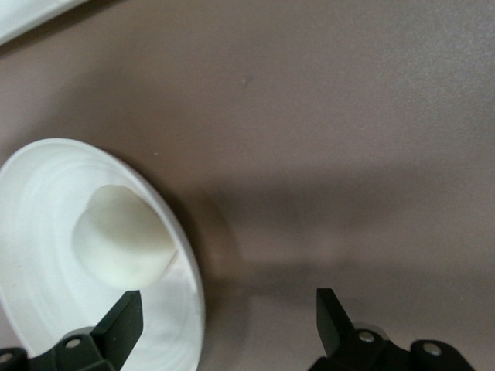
Input: Is it false that the plate at (46,255) sits left of the photo's centre? Format: JSON
Output: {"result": "no"}
Input: If this image were rotated 180 degrees, which side of the gripper would the bun be on, left or right? Format: JSON
Output: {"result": "right"}
Input: Of the two sideways gaps around the bun, is the gap to the left border the smaller one? Format: JSON
Output: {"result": "yes"}
